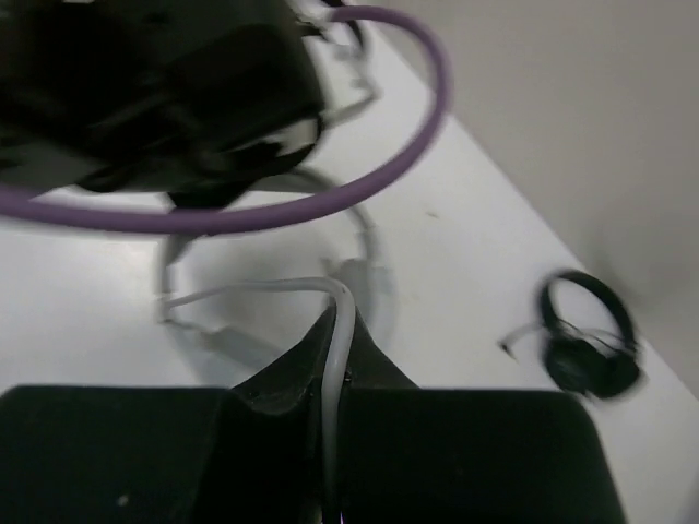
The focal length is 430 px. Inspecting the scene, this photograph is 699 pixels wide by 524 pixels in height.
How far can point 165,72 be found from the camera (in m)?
0.14

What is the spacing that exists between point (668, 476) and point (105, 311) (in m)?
0.73

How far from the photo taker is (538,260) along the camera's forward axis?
2.008ft

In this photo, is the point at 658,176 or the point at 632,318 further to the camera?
the point at 632,318

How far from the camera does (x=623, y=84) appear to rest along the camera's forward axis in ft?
1.44

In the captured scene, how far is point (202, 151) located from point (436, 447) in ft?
0.57

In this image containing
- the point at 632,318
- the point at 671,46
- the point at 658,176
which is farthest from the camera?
the point at 632,318

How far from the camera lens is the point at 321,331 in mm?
115

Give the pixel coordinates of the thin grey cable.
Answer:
(293, 285)

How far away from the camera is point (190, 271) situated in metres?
0.46

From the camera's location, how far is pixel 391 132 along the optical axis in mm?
597

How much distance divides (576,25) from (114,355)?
0.57 m

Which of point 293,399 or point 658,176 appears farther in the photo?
point 658,176

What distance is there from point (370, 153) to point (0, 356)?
45.7 centimetres

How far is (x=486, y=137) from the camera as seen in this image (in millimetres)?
613

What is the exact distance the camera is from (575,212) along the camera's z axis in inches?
22.89

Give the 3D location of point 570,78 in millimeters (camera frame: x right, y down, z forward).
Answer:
(237, -203, 476)

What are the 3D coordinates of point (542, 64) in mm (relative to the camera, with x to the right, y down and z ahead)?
(211, -224, 490)
